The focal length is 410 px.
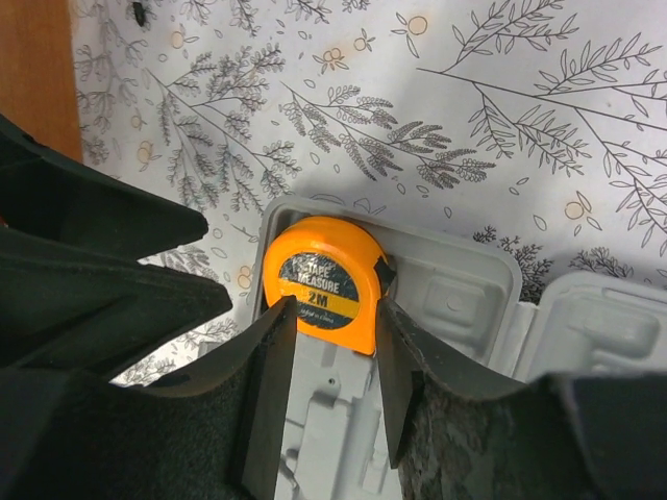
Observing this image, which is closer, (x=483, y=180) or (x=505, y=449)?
(x=505, y=449)

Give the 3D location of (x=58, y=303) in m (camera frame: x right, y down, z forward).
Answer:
(-0.087, 0.015, 0.125)

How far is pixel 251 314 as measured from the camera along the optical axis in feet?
0.690

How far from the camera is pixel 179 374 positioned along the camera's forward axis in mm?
79

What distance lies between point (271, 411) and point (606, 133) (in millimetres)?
167

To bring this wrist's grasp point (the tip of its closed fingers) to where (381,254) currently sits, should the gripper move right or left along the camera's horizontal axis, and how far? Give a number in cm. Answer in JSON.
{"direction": "right", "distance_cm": 2.0}

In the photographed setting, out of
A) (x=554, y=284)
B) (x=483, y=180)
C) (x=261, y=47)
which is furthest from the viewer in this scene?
(x=261, y=47)

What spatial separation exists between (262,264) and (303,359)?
0.054 meters

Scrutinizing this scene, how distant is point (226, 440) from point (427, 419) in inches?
1.17

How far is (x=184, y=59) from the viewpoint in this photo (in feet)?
0.742

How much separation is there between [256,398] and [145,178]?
214 millimetres

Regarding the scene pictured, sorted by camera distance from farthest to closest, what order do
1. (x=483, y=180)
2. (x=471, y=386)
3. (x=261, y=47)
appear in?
(x=261, y=47), (x=483, y=180), (x=471, y=386)

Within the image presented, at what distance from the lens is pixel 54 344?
0.416ft

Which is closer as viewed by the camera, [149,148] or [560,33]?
[560,33]

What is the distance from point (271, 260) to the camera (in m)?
0.188

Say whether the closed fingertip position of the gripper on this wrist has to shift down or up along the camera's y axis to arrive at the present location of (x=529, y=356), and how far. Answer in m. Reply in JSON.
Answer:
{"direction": "down", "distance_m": 0.024}

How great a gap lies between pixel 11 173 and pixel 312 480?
0.675 ft

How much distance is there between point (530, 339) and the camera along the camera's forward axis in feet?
0.551

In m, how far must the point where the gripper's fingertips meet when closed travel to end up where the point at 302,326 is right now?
0.054

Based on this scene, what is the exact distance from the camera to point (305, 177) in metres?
0.213

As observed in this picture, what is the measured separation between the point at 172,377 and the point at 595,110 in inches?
7.15

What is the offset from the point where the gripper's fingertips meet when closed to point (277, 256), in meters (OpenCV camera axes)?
(-0.026, -0.018, 0.036)

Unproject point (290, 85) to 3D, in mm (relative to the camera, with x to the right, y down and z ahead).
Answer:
(-24, -86, 207)

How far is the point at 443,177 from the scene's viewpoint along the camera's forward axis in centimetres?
18.9

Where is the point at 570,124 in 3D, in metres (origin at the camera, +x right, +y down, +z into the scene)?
(0.097, -0.054, 0.168)

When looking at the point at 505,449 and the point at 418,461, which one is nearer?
the point at 505,449

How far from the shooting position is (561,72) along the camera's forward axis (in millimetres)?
166
